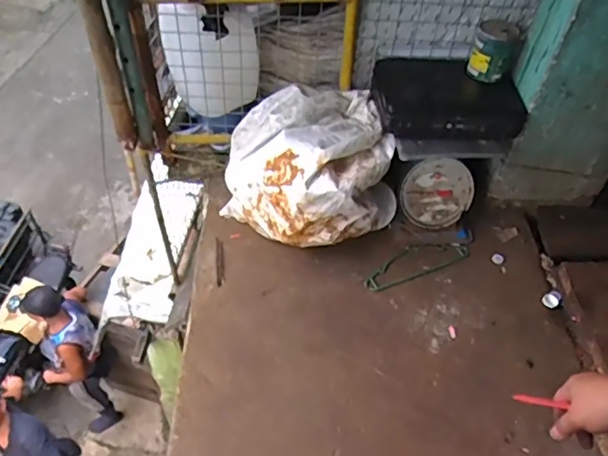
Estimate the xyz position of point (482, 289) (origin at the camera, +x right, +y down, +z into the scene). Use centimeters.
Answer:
(51.0, 17.7, 157.8)

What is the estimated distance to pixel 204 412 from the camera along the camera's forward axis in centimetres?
130.4

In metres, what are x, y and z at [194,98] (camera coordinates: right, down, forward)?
(-0.354, -0.421, 1.791)

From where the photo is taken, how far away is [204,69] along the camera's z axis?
1.676 metres

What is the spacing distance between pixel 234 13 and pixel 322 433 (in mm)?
1152

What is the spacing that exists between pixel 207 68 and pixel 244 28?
0.168m

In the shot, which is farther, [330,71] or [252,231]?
[330,71]

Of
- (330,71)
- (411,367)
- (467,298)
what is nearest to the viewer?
(411,367)

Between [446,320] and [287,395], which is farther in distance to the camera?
[446,320]

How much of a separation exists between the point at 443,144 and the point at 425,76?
243 mm

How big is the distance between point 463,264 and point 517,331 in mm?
247

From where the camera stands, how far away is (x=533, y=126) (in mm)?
1525

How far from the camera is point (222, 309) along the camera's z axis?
1510 millimetres

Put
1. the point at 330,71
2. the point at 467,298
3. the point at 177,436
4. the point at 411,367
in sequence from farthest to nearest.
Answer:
the point at 330,71 → the point at 467,298 → the point at 411,367 → the point at 177,436

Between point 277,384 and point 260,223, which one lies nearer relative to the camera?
point 277,384

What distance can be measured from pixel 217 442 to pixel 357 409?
34.1 centimetres

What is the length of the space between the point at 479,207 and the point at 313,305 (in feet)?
2.143

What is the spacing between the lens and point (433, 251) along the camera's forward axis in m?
1.671

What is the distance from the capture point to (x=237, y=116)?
5.907 feet

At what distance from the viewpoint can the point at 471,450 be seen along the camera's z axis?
1.291 m

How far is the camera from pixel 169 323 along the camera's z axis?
7.907ft

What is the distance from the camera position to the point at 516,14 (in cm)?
157.3

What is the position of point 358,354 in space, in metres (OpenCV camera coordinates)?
(0.141, 0.325, 1.423)
